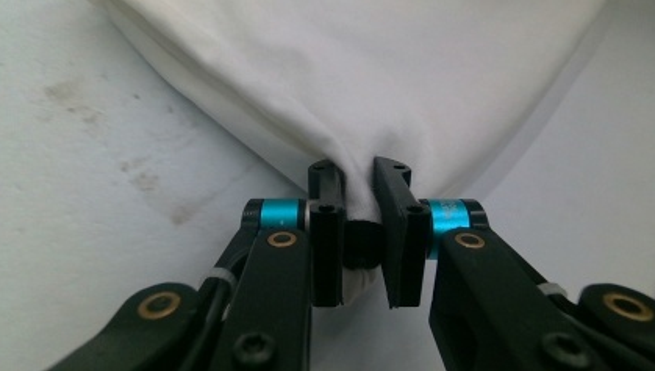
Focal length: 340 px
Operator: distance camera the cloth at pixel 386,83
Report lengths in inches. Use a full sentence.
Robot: The cloth at pixel 386,83 has a depth from the camera of 6.2 in.
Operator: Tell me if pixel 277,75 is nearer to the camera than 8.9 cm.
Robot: Nope.
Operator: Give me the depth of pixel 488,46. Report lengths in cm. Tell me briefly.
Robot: In camera coordinates, pixel 488,46 has a depth of 18.4 cm.
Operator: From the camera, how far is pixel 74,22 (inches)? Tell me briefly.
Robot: Looking through the camera, pixel 74,22 is about 5.5 in away.
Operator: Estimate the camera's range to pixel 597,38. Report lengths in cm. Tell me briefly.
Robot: The camera is separated from pixel 597,38 by 20.9 cm.
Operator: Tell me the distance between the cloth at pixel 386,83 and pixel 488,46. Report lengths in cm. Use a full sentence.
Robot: In the real scene, the cloth at pixel 386,83 and pixel 488,46 are separated by 7.3 cm, point to point.
